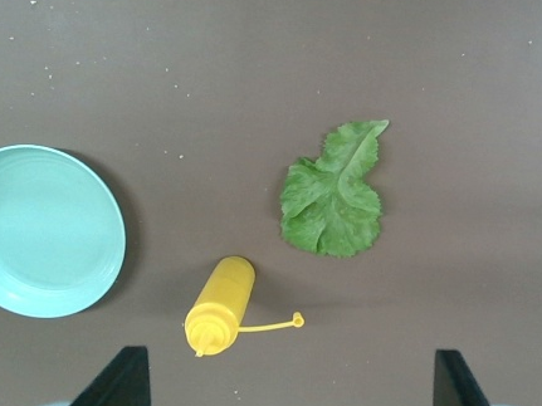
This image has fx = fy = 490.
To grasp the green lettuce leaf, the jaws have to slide right.
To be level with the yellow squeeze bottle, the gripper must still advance 26.3 cm.
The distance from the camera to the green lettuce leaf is 54.1 cm.
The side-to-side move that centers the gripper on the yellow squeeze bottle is 8.2 cm left.
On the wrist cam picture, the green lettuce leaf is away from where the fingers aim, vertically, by 0.5 cm up.
